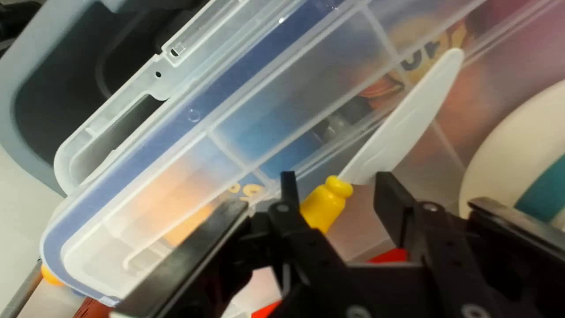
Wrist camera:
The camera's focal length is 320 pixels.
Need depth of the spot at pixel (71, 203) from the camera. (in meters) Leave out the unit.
0.180

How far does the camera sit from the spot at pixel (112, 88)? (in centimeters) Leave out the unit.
34.3

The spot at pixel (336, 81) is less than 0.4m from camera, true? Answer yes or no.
yes

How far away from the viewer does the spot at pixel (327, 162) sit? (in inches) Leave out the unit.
6.7

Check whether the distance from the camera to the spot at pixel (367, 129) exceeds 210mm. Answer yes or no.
no

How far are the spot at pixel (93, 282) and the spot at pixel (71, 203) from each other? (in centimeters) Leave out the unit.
5.7

